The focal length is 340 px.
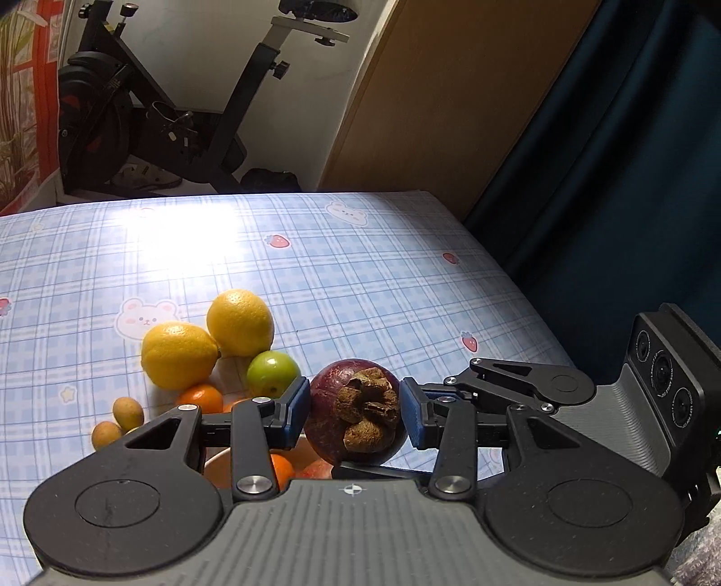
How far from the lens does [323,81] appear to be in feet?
2.96

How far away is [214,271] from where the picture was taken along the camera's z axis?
0.32 m

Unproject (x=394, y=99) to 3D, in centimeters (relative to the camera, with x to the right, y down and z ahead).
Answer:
(6.0, -33.5, 48.0)

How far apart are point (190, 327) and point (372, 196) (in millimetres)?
380

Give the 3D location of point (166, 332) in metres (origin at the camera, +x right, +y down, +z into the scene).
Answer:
(-0.129, 0.020, 0.202)

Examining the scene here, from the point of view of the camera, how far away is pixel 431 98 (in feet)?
1.56

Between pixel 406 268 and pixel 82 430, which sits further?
pixel 406 268

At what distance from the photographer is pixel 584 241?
45.4 cm

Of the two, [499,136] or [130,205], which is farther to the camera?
[499,136]

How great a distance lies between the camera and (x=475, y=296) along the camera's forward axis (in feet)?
1.43

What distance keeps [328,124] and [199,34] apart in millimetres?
597

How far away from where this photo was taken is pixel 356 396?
0.439 feet

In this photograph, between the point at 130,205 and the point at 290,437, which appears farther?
the point at 130,205

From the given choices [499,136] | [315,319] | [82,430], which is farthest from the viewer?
[499,136]

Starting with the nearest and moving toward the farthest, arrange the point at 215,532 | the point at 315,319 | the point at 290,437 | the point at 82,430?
the point at 215,532, the point at 290,437, the point at 82,430, the point at 315,319

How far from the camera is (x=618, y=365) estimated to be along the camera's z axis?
40.6 cm

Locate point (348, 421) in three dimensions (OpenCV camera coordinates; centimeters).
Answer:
(-0.4, 4.7, 13.0)

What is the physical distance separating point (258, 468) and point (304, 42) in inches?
41.65

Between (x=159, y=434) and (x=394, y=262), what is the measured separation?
37.0 centimetres

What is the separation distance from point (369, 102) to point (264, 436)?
21.52 inches

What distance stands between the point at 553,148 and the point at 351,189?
1.278 ft

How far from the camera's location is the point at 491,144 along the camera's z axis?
0.54 m

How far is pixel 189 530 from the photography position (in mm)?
44
